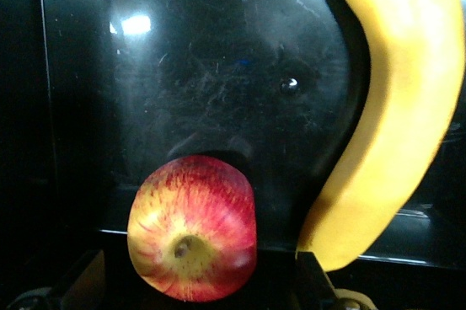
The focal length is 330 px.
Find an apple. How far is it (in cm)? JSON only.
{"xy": [190, 230], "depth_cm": 14.7}
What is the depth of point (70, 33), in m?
0.194
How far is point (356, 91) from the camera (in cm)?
18.6
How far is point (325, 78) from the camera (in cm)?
18.6
